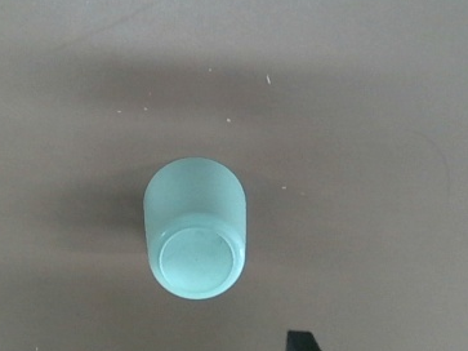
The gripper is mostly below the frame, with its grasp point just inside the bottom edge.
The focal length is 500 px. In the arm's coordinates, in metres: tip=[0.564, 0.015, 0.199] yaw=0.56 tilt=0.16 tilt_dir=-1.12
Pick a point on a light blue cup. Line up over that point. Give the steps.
Light blue cup: at (195, 198)
Spot straight below the gripper: (163, 171)
Gap right in the picture ≈ 0.021 m
Gap up in the picture ≈ -0.004 m
Picture right, in the arm's axes = (cos(yaw), sin(yaw)) = (cos(0.56), sin(0.56)) = (0.847, 0.531)
Picture up, in the arm's axes = (-sin(yaw), cos(yaw)) = (-0.531, 0.847)
Move = gap right * picture right + gap up * picture up = 0.021 * (0.847, 0.531) + (-0.004) * (-0.531, 0.847) = (0.020, 0.008) m
New position = tip + move = (0.564, 0.015) + (0.020, 0.008) = (0.584, 0.023) m
Length of the move = sqrt(0.020^2 + 0.008^2) = 0.022 m
Already lined up (within 0.02 m)? 0.022 >= 0.02, so no
